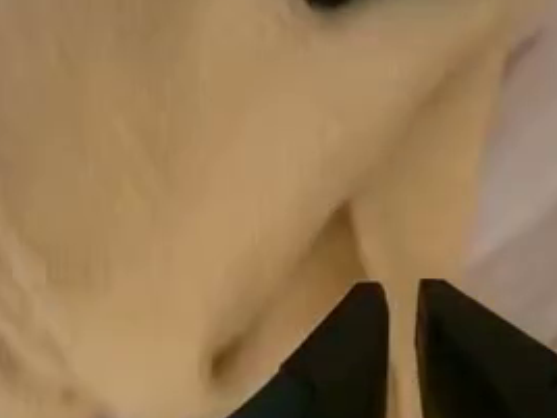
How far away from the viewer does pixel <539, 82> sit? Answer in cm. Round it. 21 cm.
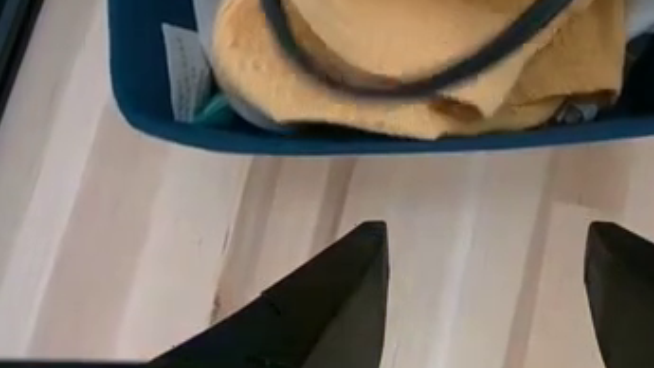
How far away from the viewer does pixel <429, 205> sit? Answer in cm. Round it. 35 cm.
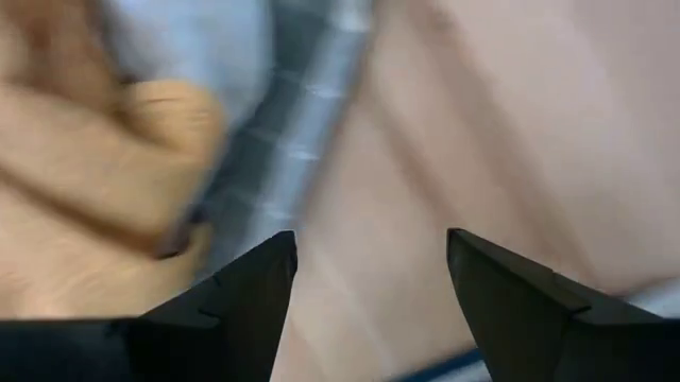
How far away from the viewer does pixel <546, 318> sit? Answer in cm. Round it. 6 cm.
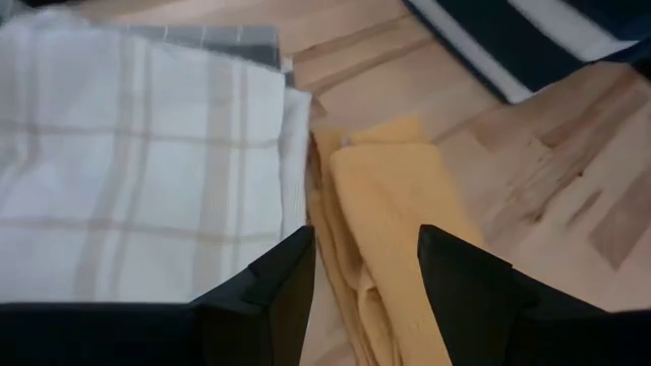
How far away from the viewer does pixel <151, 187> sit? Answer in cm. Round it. 23 cm.
